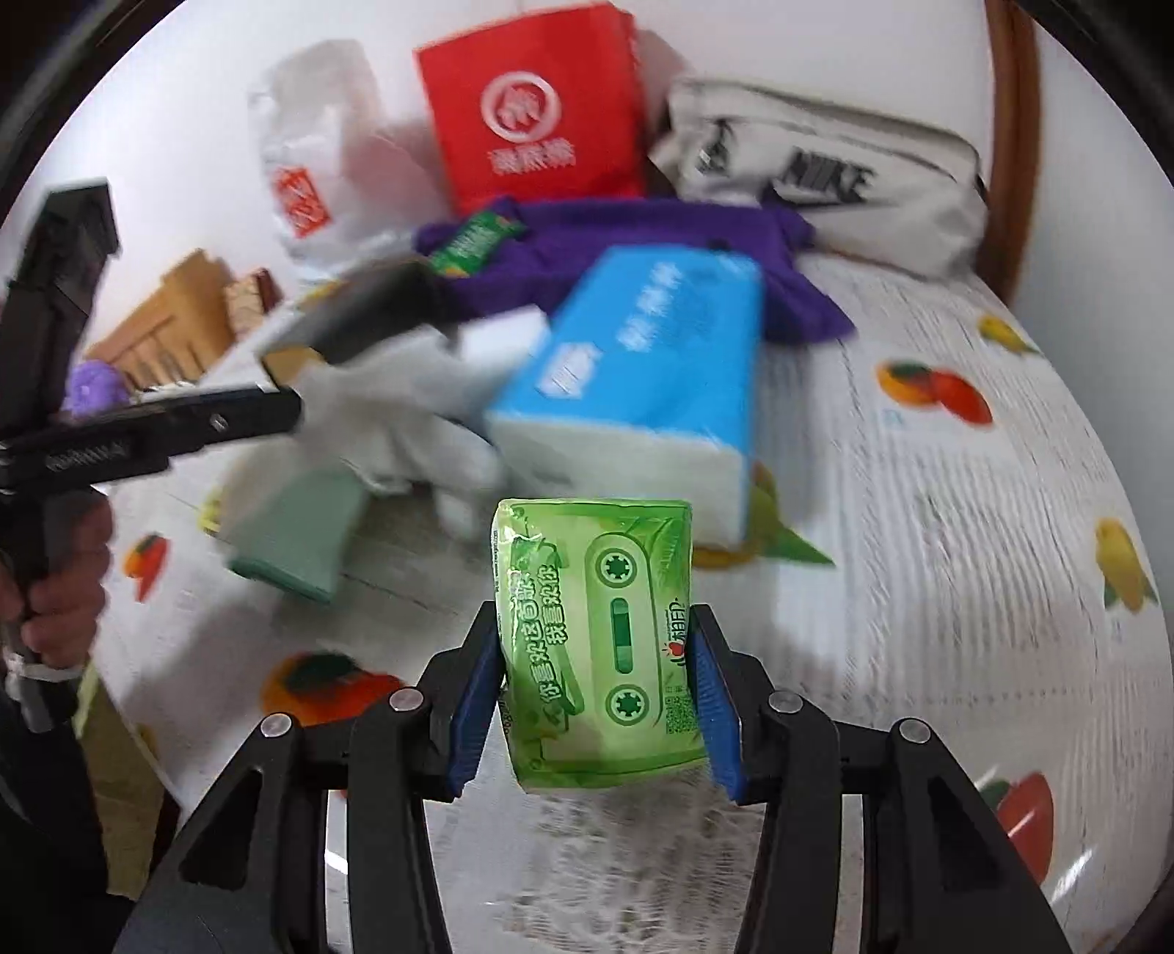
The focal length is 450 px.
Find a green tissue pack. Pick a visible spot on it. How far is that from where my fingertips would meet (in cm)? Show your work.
Where the fingertips would meet: at (600, 623), depth ≈ 12.9 cm
Green tissue pack: at (588, 577), depth ≈ 10.6 cm
Ahead = object depth − fingertip depth = 10.6 − 12.9 = -2.3 cm
Right of the fingertips ≈ -0.3 cm
Down from the fingertips ≈ -1.8 cm
Total distance = √(ahead² + right² + down²) = √((-2.3)² + (-0.3)² + (-1.8)²) = 2.9 cm
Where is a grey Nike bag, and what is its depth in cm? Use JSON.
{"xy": [886, 190], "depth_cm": 28.2}
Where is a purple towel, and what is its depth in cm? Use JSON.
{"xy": [768, 230], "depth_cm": 31.7}
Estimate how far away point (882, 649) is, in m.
0.131
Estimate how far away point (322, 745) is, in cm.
6.4
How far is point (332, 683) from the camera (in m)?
0.147
